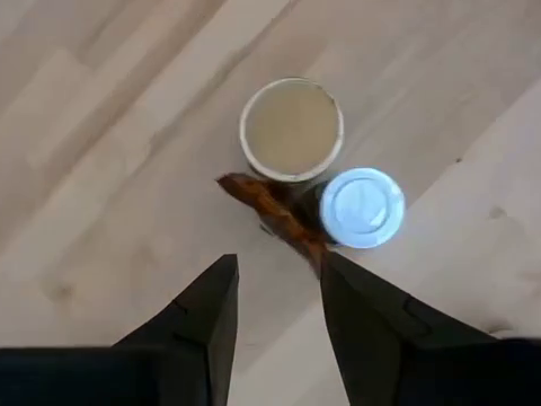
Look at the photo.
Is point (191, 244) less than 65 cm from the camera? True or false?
True.
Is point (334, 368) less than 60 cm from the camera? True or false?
True.
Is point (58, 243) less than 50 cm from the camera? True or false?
True.
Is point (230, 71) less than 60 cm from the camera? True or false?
True.
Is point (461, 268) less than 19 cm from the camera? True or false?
False.
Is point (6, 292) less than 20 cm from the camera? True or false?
False.
